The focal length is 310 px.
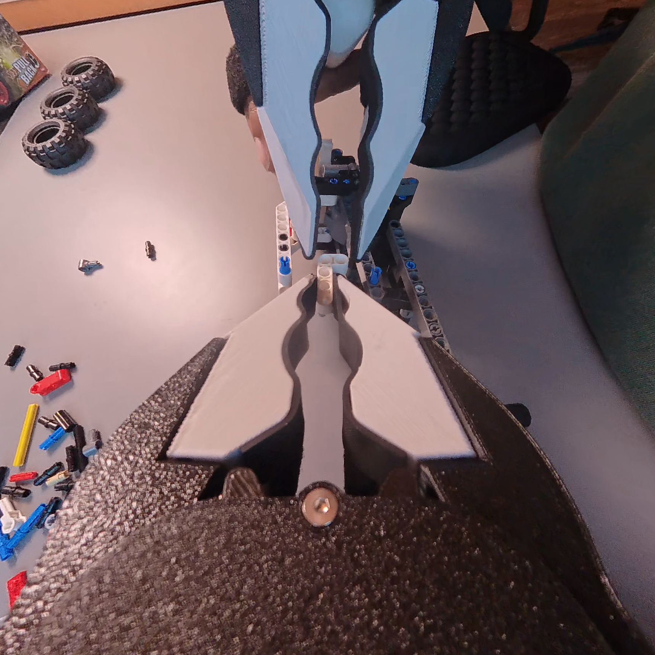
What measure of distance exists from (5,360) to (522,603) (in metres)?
0.339

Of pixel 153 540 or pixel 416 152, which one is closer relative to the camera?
pixel 153 540

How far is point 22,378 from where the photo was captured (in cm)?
23.3

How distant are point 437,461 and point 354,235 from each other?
0.352ft

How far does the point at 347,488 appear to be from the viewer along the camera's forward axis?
0.598ft

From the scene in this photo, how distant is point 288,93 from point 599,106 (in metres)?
0.232

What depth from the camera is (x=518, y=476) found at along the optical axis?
0.062 m

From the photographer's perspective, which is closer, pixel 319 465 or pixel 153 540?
pixel 153 540

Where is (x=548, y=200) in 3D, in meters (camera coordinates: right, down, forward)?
(0.164, -0.095, 0.223)

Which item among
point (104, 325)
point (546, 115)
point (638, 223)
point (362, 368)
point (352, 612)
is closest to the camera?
point (352, 612)

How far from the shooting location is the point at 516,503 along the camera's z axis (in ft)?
0.191

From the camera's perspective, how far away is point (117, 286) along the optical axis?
25.5cm

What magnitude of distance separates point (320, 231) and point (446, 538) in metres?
0.175

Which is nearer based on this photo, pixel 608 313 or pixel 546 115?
pixel 608 313

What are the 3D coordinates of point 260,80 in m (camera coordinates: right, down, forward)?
(-0.026, -0.095, 0.114)

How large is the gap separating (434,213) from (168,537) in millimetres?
260

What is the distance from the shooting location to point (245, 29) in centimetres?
10.7

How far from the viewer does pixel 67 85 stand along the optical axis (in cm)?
34.5

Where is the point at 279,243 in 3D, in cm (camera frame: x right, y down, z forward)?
(-2.7, -4.8, 16.9)

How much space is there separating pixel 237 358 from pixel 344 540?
0.054 m

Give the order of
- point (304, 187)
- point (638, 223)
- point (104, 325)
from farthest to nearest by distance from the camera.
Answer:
point (104, 325) → point (638, 223) → point (304, 187)

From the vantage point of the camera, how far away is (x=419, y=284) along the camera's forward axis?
0.160 m

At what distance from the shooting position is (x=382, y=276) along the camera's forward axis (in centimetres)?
17.6
